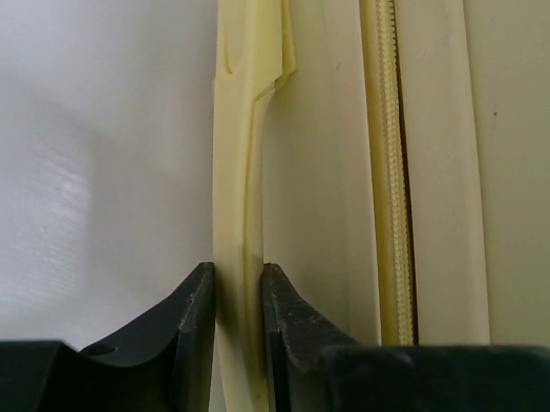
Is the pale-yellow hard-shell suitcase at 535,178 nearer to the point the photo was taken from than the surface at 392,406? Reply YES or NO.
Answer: NO
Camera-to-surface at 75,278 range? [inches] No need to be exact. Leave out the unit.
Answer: 7
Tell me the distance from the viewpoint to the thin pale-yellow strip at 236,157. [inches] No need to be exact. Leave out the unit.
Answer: 5
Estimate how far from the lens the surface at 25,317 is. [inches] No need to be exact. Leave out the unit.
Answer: 6
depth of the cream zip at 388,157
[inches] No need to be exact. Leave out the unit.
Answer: 6
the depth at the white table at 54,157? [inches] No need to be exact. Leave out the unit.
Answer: 7
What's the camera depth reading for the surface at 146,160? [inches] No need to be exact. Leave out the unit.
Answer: 8
